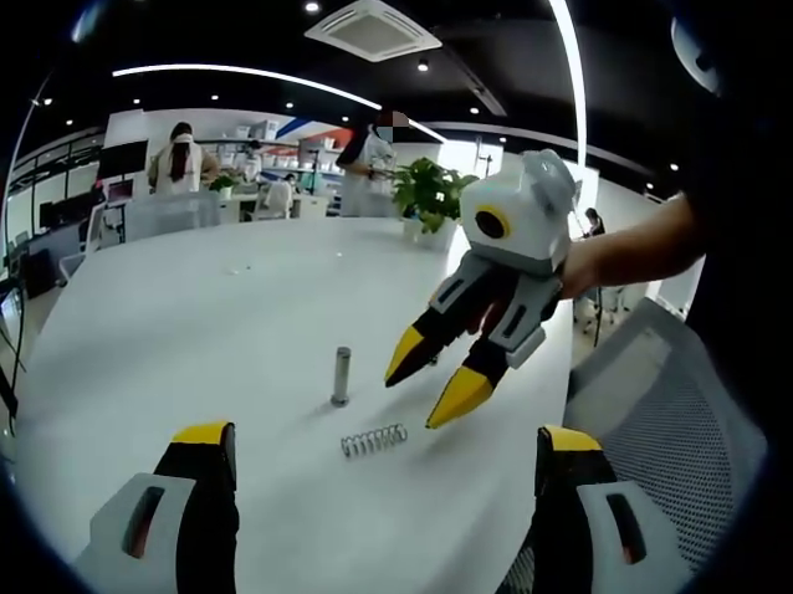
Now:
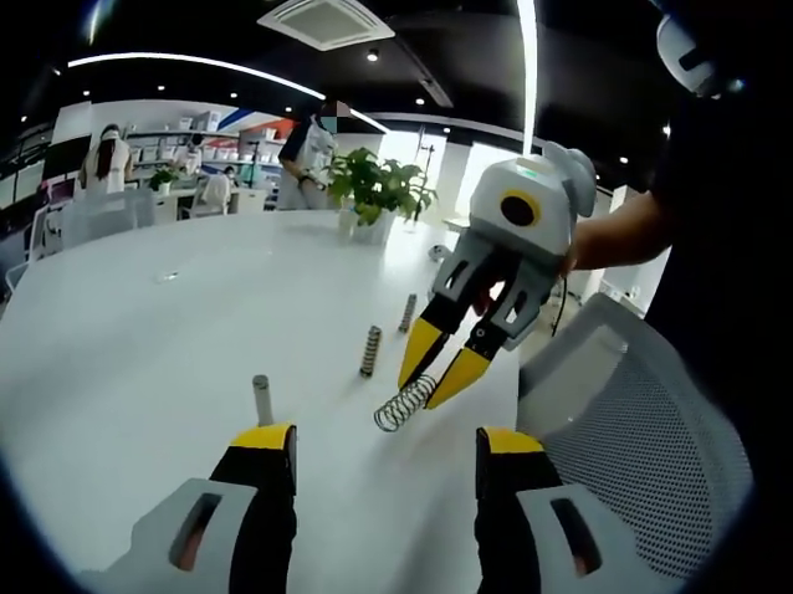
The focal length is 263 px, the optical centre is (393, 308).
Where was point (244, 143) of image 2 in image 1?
[304, 151]
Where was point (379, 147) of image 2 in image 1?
[438, 156]
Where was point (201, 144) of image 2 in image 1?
[260, 152]
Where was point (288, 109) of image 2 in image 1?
[345, 119]
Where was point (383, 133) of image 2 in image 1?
[441, 143]
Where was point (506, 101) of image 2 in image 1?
[558, 109]
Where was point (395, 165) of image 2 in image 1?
[456, 175]
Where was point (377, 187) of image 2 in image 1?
[439, 196]
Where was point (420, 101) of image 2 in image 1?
[475, 110]
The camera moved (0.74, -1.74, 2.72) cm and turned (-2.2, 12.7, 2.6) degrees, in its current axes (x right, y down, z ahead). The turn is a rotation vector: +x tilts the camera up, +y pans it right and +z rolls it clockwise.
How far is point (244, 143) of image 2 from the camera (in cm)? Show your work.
Same point in image 1: (304, 151)
Lens distortion: too large to triangulate
Estimated depth ≈ 280.1 cm
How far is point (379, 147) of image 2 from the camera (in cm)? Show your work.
Same point in image 1: (438, 156)
Lens distortion: too large to triangulate
Estimated depth ≈ 519.4 cm
